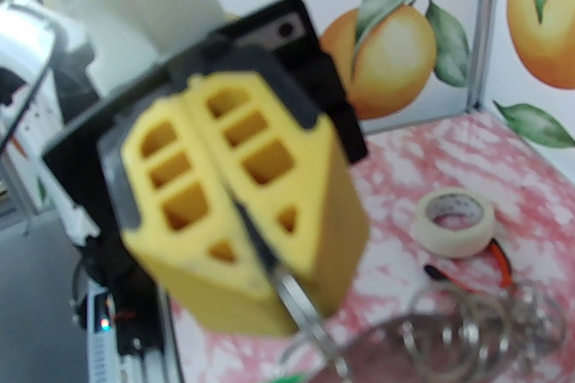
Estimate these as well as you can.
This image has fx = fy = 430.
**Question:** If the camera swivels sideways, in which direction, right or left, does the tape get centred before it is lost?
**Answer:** right

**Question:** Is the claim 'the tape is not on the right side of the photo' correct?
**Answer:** no

